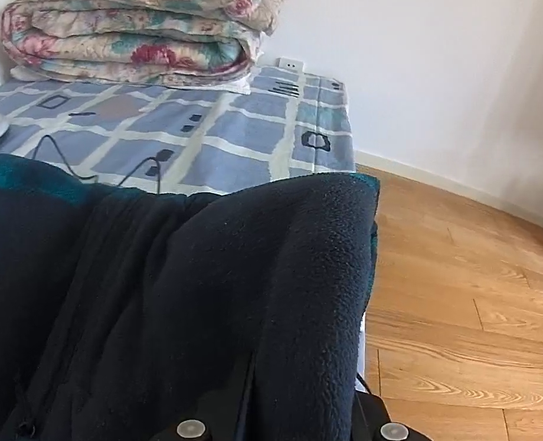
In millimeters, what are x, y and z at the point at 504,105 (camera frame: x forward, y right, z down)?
(1295, 983, -521)

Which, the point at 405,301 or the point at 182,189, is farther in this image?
the point at 405,301

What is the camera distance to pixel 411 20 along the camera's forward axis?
1176 mm

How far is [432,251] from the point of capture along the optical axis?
110.0 cm

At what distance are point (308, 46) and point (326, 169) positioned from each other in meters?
0.879

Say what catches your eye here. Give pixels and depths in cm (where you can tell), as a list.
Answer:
- wooden floor (490,329): 87.3 cm
- folded floral quilt (142,25): 76.1 cm
- jacket (166,299)

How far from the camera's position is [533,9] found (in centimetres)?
101.6

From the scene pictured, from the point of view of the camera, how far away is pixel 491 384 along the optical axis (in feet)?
2.373

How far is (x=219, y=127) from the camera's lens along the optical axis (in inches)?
26.77

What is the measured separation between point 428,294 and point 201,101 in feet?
2.511

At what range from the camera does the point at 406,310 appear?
868 mm

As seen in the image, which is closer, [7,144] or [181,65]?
[7,144]

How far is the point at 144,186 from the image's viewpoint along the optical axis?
48.3 centimetres

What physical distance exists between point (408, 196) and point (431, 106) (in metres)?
0.402

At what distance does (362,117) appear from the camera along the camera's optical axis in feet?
4.700

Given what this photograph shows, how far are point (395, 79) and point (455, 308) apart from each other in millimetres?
903

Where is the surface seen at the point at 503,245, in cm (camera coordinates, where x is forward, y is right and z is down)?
(125.2, 91.8, 7.6)

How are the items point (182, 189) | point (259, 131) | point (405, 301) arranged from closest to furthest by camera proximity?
point (182, 189) < point (259, 131) < point (405, 301)
